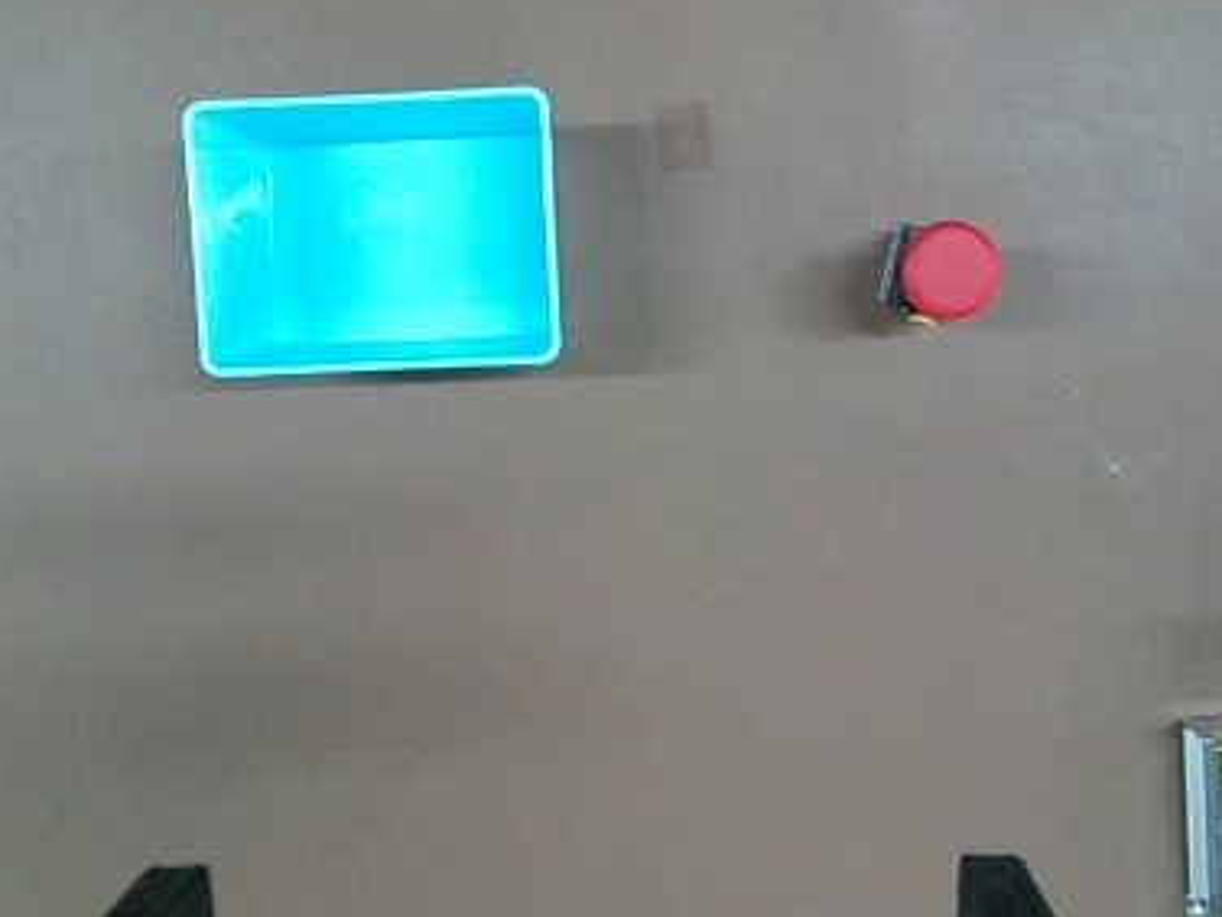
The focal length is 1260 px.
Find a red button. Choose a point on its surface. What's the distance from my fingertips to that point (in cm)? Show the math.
Where the fingertips would meet: at (594, 890), depth: about 16.4 cm
Red button: at (947, 261), depth: about 49.1 cm
Ahead = object depth - fingertip depth = 49.1 - 16.4 = 32.7 cm
Right of the fingertips: about 11.7 cm
Down from the fingertips: about -12.2 cm
Straight-line distance = sqrt(ahead^2 + right^2 + down^2) = sqrt(32.7^2 + 11.7^2 + (-12.2)^2) = 36.8 cm
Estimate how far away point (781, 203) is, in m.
0.563
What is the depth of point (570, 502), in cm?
57.6
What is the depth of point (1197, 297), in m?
0.567
